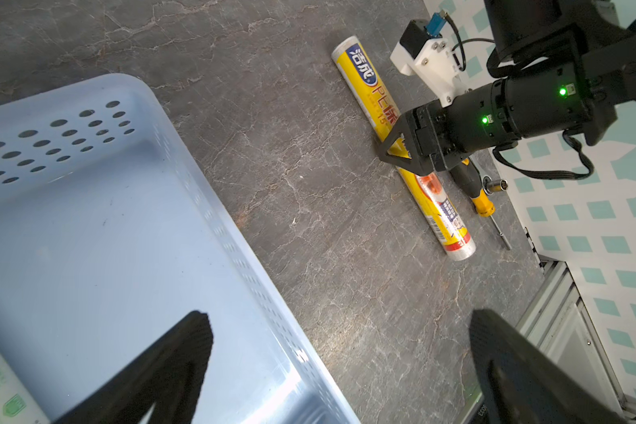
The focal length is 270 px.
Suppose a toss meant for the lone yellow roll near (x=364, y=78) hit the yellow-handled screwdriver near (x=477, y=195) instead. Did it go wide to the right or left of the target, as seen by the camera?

right

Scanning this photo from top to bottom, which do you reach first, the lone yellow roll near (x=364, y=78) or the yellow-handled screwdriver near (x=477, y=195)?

the lone yellow roll

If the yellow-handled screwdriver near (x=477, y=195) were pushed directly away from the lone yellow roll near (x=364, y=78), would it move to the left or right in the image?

right

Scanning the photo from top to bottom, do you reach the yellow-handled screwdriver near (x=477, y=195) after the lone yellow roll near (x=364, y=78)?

yes

